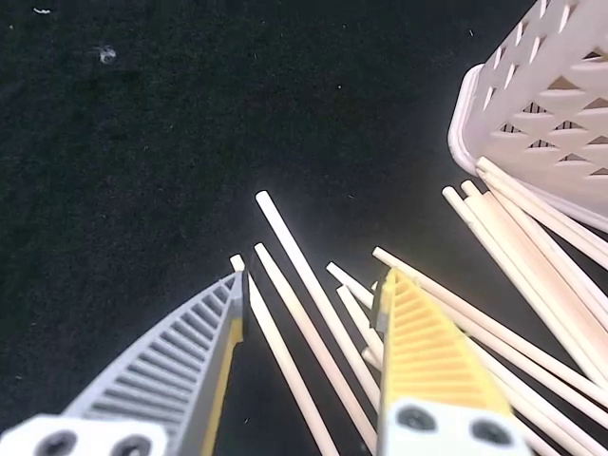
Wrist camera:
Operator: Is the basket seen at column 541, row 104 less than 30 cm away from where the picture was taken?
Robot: Yes.
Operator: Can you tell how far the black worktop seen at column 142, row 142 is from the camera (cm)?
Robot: 19.1 cm.
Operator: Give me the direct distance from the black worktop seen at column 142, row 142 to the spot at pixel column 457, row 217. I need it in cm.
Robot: 14.9 cm.
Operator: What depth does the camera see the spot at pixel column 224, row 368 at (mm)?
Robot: 103 mm.
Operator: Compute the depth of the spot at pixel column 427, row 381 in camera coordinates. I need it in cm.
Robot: 9.0 cm.
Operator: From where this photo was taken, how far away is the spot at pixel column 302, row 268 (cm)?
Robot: 18.4 cm.
